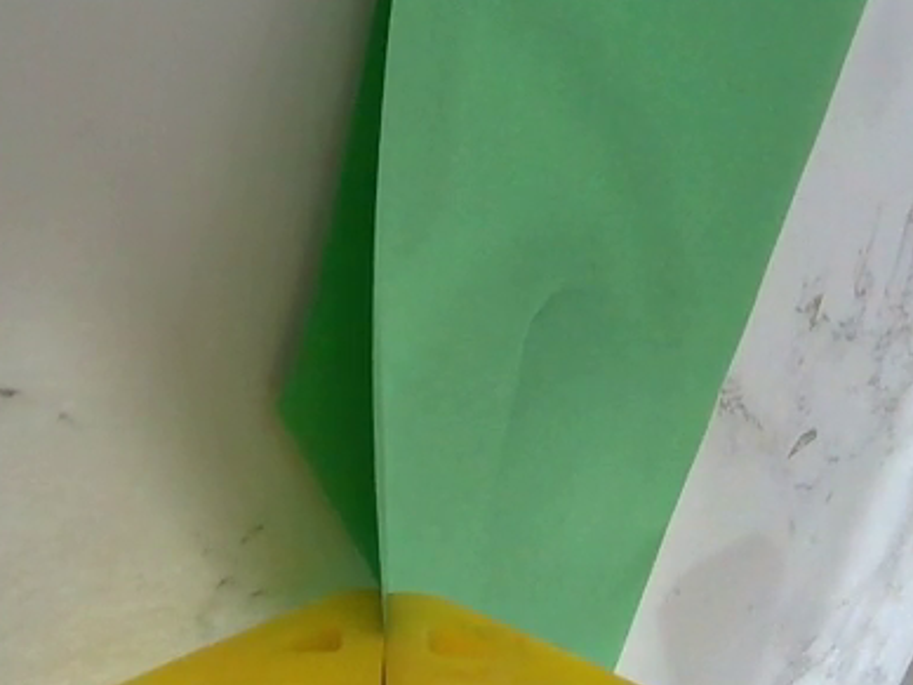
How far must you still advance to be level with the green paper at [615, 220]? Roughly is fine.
Estimated 4 centimeters.
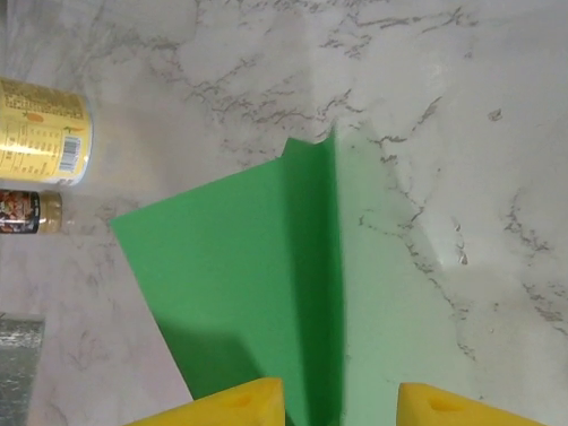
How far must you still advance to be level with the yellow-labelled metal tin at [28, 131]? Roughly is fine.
Estimated 24 centimeters.
